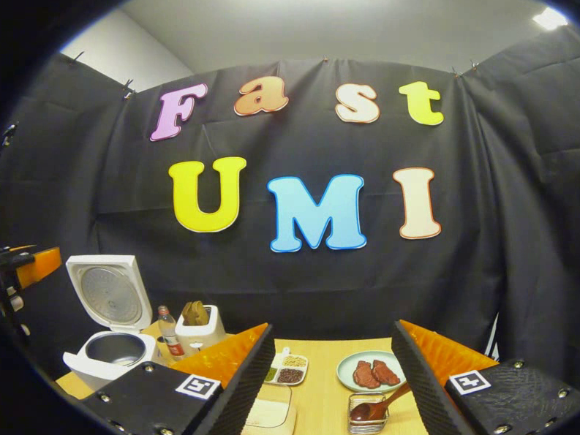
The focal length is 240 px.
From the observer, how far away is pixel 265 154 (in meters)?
0.86

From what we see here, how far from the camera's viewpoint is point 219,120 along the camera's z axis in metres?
0.89

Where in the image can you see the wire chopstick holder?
[364, 425]

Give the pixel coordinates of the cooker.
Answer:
[110,352]

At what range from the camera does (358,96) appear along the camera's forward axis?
86.6 centimetres

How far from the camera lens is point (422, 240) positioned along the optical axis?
76.0 cm

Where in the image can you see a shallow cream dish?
[270, 420]

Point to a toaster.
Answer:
(199, 333)

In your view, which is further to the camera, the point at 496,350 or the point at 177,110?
the point at 177,110

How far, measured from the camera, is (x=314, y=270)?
31.94 inches

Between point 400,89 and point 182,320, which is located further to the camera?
point 400,89

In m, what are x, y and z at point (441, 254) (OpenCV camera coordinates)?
(0.554, 0.151, 0.732)

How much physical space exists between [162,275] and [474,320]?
128.9cm

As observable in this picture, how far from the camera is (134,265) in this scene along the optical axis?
45.5 cm

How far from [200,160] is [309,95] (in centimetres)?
53.9

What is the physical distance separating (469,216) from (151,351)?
115.0 cm

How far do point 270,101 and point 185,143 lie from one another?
1.329ft

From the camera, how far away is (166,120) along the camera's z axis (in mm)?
910

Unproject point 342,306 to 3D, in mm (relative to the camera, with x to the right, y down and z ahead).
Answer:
(182, 367, 783)

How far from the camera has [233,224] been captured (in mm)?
849

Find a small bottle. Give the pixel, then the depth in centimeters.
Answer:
(168, 332), 52.4 centimeters
